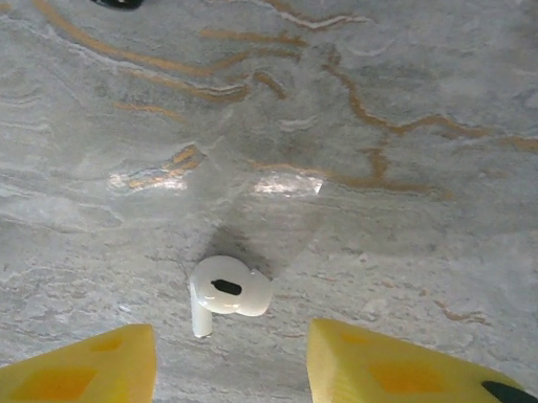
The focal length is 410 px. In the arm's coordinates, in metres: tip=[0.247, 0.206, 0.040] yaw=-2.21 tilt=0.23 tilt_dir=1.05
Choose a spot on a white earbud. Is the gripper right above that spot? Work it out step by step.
White earbud: at (223, 286)
Where the gripper would land: (249, 279)
Offset right in the image ≈ -0.006 m
Offset up in the image ≈ -0.002 m
Image right, in the arm's axes = (cos(yaw), sin(yaw)) = (cos(-2.21), sin(-2.21)) = (-0.597, -0.803)
Image up, in the arm's axes = (-sin(yaw), cos(yaw)) = (0.803, -0.597)
Move = offset right × image right + offset up × image up = -0.006 × (-0.597, -0.803) + (-0.002) × (0.803, -0.597) = (0.002, 0.006) m
Target = tip + move = (0.247, 0.206) + (0.002, 0.006) = (0.249, 0.212) m
Length of the move = √(0.002² + 0.006²) = 0.006 m
Lined up (within 0.02 m)? 0.006 < 0.02, so yes
